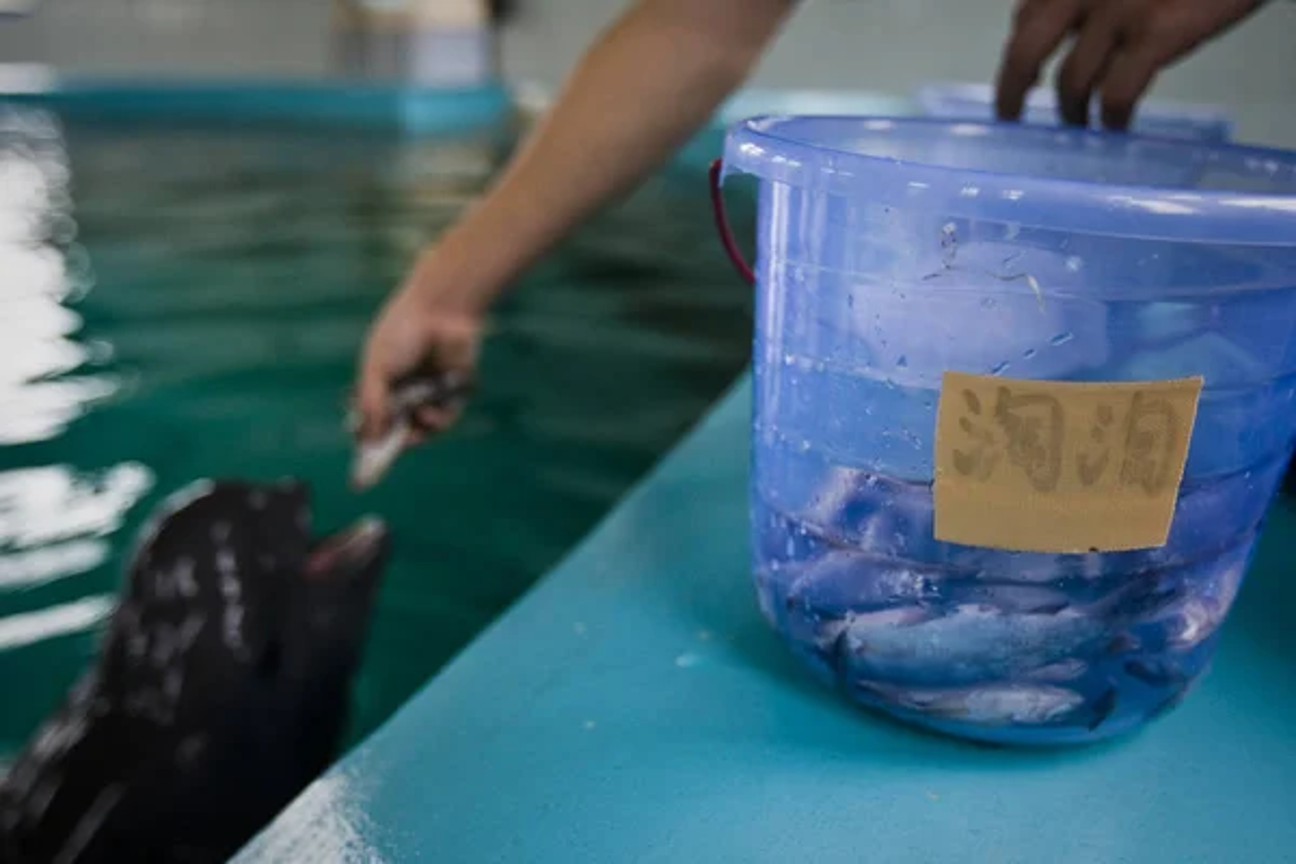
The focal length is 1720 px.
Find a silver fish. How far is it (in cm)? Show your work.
Position in the image: (988, 703)
Opposite edges: (860, 687), (1081, 705)
Size in pixels = sqrt((1081 - 860)^2 + (705 - 687)^2) = 222 px
Actual size: about 10.6 cm
Depth = focal length * actual size / size in pixels = 1720 * 10.6 / 222 = 82.1 cm
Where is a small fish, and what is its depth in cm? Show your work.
Position in the image: (968, 644)
Opposite edges: (847, 653), (1104, 631)
Size in pixels = sqrt((1104 - 847)^2 + (653 - 631)^2) = 258 px
Actual size: about 12.1 cm
Depth = focal length * actual size / size in pixels = 1720 * 12.1 / 258 = 80.7 cm
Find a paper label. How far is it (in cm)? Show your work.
Position in the image: (1059, 461)
Opposite edges: (936, 469), (1186, 454)
Size in pixels = sqrt((1186 - 936)^2 + (469 - 454)^2) = 250 px
Actual size: about 11.3 cm
Depth = focal length * actual size / size in pixels = 1720 * 11.3 / 250 = 77.7 cm
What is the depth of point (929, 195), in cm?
75.2
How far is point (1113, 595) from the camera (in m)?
0.798
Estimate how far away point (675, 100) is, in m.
1.149
